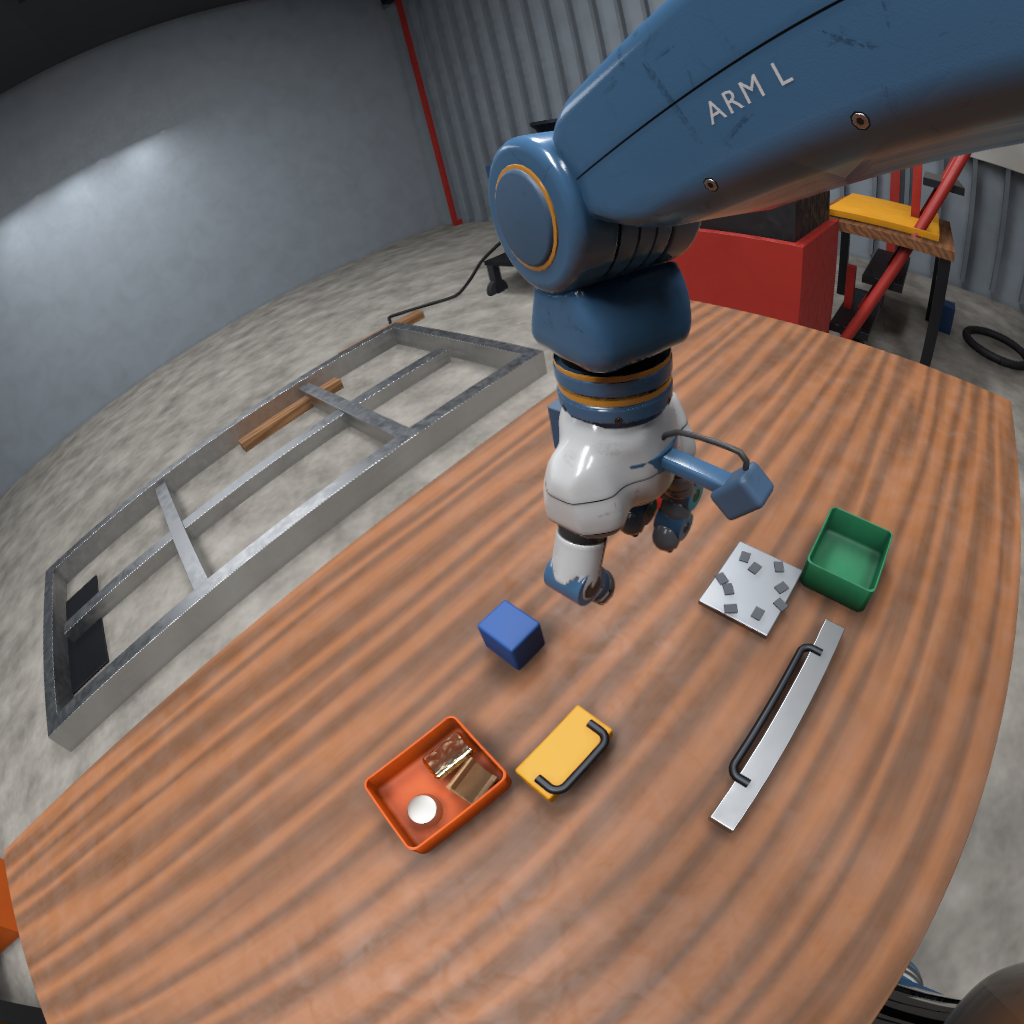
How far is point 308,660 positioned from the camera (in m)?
0.633

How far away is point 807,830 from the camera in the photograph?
356 mm

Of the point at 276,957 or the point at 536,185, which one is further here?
the point at 276,957

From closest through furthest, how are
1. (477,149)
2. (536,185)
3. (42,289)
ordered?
(536,185)
(42,289)
(477,149)

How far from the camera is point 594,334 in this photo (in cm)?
18.7

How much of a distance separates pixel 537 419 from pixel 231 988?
1.031m

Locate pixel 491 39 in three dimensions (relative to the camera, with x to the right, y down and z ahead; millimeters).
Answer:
(-286, -6600, 4652)

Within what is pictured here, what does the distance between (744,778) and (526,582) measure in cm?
37.7

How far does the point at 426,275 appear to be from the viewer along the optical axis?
5256 mm

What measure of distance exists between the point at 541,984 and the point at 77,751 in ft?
7.864

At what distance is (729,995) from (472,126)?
8831 mm

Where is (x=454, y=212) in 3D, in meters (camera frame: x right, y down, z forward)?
(-1.010, -5.260, 7.545)

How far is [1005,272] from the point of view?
8.728 feet

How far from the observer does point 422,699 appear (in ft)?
1.847

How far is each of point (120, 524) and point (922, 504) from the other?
384.3 centimetres

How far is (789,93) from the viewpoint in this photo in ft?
0.210

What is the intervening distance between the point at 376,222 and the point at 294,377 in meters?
5.237

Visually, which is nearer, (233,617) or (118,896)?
(118,896)

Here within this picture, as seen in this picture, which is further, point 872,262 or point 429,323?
point 429,323

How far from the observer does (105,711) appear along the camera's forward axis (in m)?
1.552

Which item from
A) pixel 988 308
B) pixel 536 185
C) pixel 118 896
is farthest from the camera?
pixel 988 308

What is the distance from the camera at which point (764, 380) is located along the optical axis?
0.917 metres

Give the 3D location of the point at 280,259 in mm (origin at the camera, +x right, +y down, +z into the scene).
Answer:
(-3603, -3929, 6415)
